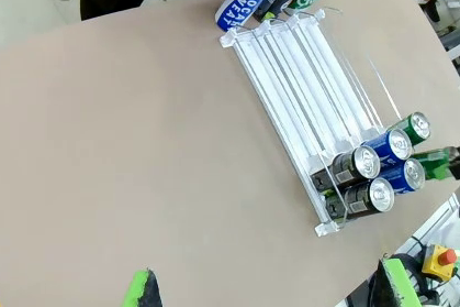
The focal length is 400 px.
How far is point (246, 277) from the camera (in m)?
0.582
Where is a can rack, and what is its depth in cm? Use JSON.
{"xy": [320, 108], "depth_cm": 72.0}
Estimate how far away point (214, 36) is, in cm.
66.8
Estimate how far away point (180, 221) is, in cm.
56.0
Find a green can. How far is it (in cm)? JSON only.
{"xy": [417, 127], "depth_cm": 62.5}
